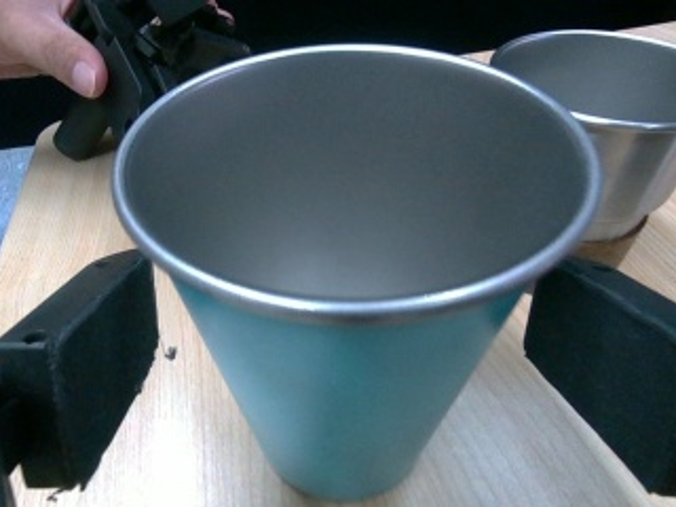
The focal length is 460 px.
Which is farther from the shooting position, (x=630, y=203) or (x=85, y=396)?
(x=630, y=203)

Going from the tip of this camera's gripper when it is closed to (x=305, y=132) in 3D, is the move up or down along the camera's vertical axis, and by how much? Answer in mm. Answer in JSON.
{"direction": "up", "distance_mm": 43}

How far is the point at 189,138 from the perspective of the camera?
95 millimetres

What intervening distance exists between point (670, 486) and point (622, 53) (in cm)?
18.0

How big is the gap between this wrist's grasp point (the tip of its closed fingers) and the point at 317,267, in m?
0.037

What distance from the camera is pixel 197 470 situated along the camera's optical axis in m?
0.149

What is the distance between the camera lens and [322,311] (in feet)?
0.213

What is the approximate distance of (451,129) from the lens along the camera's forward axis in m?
0.124

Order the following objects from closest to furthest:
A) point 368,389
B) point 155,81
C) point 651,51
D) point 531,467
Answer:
point 368,389 < point 531,467 < point 651,51 < point 155,81

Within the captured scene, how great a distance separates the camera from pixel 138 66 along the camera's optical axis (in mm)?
206

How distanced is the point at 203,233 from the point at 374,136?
0.183 ft

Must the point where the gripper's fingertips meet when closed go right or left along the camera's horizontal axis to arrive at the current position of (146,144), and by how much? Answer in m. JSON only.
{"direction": "left", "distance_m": 0.035}

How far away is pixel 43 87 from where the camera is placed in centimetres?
101.0

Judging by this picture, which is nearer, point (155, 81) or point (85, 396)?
point (85, 396)

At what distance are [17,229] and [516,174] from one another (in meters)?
0.253

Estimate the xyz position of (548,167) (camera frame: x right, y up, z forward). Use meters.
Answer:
(0.039, 0.016, 0.089)

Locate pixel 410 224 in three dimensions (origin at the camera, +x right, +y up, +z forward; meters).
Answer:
(0.021, 0.008, 0.139)

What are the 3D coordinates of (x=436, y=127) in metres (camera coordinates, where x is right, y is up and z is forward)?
(0.026, 0.034, 0.126)

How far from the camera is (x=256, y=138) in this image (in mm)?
126

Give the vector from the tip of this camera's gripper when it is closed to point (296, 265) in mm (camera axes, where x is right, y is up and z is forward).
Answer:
(-12, 5, 34)

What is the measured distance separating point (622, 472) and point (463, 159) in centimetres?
11.4

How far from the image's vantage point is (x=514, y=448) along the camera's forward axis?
0.517 ft

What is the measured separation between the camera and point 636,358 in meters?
0.074

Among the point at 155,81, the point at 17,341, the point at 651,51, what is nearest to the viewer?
the point at 17,341

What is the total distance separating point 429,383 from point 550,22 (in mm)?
1299

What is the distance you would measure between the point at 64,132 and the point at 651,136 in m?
0.294

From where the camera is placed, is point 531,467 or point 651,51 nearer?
point 531,467
